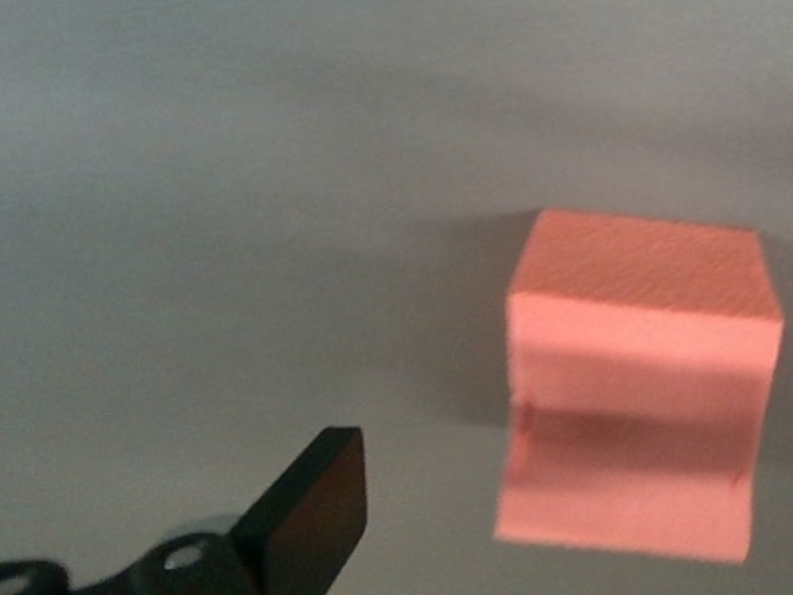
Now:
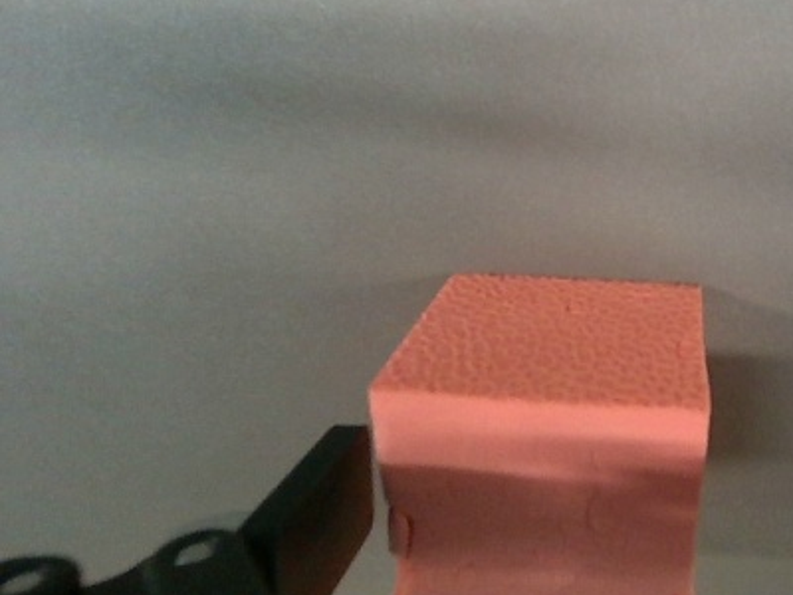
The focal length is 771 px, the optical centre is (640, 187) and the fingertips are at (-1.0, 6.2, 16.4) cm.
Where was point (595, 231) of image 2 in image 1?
[668, 180]
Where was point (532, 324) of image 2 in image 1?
[624, 251]
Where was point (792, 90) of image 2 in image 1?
out of view
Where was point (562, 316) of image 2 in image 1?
[647, 247]
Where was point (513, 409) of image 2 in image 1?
[624, 314]
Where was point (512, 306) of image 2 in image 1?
[604, 237]
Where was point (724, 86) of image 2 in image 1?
[790, 61]
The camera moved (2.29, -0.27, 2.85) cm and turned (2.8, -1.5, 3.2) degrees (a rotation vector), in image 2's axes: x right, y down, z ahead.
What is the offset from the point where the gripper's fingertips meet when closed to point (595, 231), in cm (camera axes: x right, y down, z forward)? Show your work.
Same point in image 1: (668, 180)
Lens distortion: small
With the camera's turn undone = (668, 180) rotated by (-2.8, 1.5, -3.2) degrees = (689, 216)
Disparity in x = 689 − 595 = 94 px
Pixels from centre = 689 − 640 = 49 px
Depth = (focal length × move right − pixels from centre × move ahead) ÷ disparity = (771 × 2.29 − 49 × 2.85) ÷ 94 = (1765.59 − 139.65) ÷ 94 = 1625.94 ÷ 94 = 17.3 cm
Right of the camera = (x − centre x) × depth ÷ focal length = (595 − 640) × 17.3 ÷ 771 = -1.0 cm
Down from the camera = (y − centre y) × depth ÷ focal length = (231 − 187) × 17.3 ÷ 771 = 1.0 cm
From the fingertips = (right, down, depth) − fingertips = (-1.0, 1.0, 17.3) − (-1.0, 6.2, 16.4) = (0.0, -5.2, 0.9) cm
Between the fingers? no
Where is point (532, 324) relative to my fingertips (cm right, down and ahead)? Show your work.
Same point in image 1: (624, 251)
Lens distortion: small
With the camera's turn undone = (624, 251) rotated by (-2.8, 1.5, -3.2) degrees = (649, 289)
Disparity in x = 649 − 532 = 117 px
Pixels from centre = 649 − 640 = 9 px
Depth = (focal length × move right − pixels from centre × move ahead) ÷ disparity = (771 × 2.29 − 9 × 2.85) ÷ 117 = (1765.59 − 25.65) ÷ 117 = 1739.94 ÷ 117 = 14.9 cm
Right of the camera = (x − centre x) × depth ÷ focal length = (532 − 640) × 14.9 ÷ 771 = -2.1 cm
Down from the camera = (y − centre y) × depth ÷ focal length = (324 − 187) × 14.9 ÷ 771 = 2.6 cm
From the fingertips = (right, down, depth) − fingertips = (-2.1, 2.6, 14.9) − (-1.0, 6.2, 16.4) = (-1.1, -3.6, -1.5) cm
Between the fingers? no
